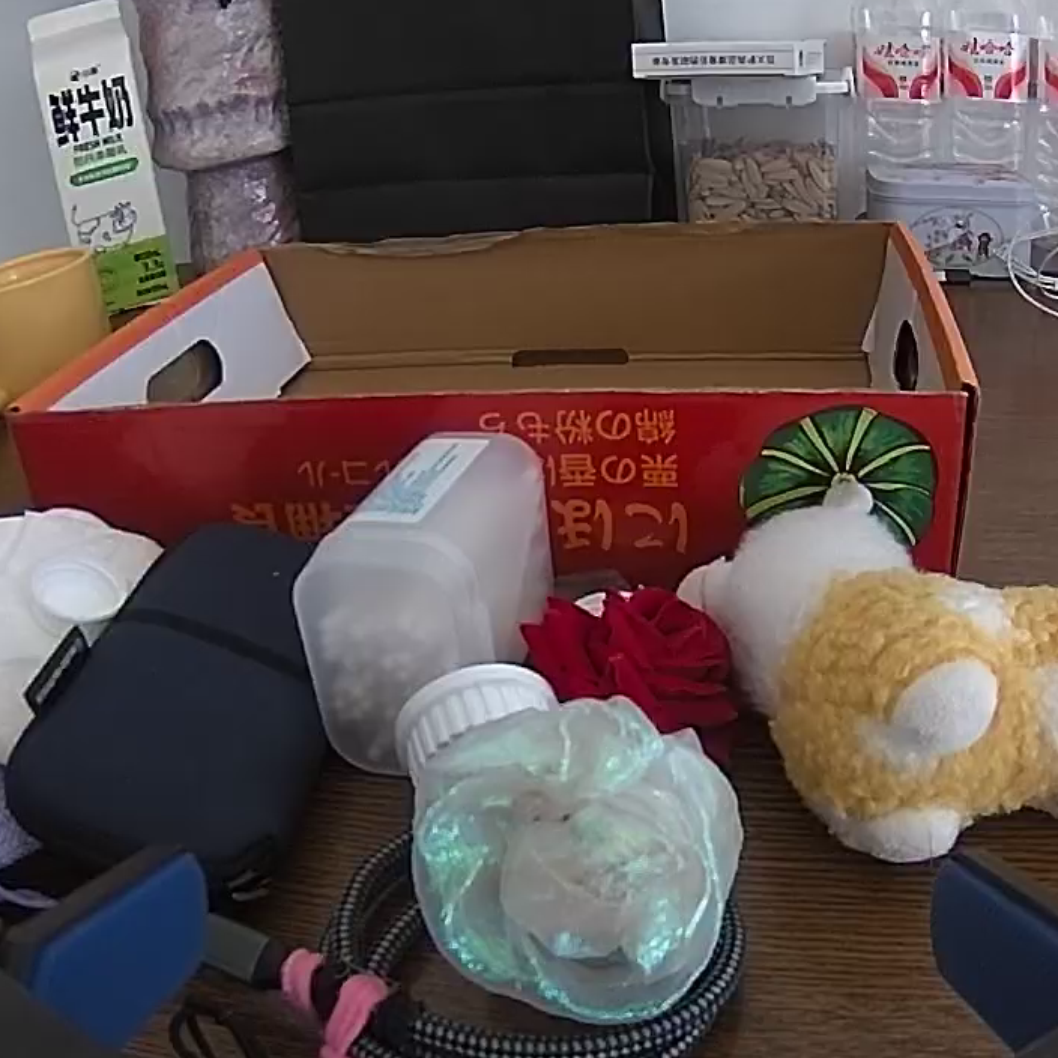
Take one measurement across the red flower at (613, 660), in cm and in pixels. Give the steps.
Real span ≈ 5.0 cm
Opposite edges: (529, 663), (730, 657)
Span in pixels = √((730 − 529)² + (663 − 657)²) = 201 px
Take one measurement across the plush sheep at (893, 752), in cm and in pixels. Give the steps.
Real span ≈ 6.3 cm
Opposite edges: (855, 846), (964, 582)
Span in pixels = √((964 − 855)² + (846 − 582)²) = 286 px
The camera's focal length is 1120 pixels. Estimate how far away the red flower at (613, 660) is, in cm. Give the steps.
Distance from the camera = focal length × real span / span in pixels = 1120 × 5.0 / 201 = 27.9 cm
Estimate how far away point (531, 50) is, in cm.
66.4
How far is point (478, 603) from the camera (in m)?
0.270
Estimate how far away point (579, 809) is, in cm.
19.4
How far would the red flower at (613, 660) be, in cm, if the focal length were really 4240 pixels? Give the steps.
Distance from the camera = focal length × real span / span in pixels = 4240 × 5.0 / 201 = 105.5 cm
